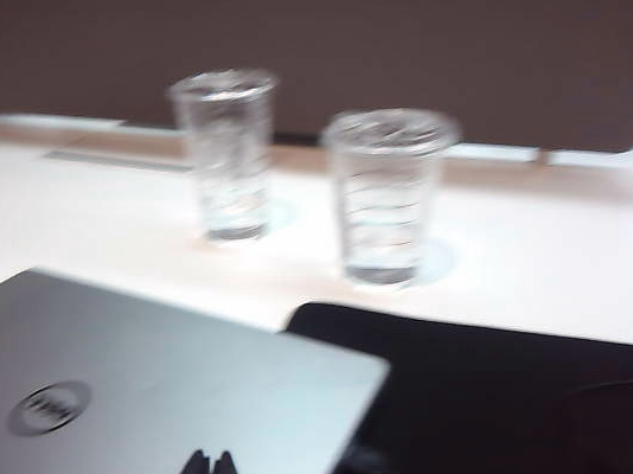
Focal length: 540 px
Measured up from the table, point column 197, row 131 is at 11.4 centimeters.
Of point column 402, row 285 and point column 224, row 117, point column 224, row 117 is higher.
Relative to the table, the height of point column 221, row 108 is 13.5 centimeters.
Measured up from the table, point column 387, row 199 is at 8.1 centimeters.
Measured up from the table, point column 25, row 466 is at 2.1 centimeters.
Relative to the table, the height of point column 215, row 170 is 7.9 centimeters.
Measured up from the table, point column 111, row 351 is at 2.2 centimeters.
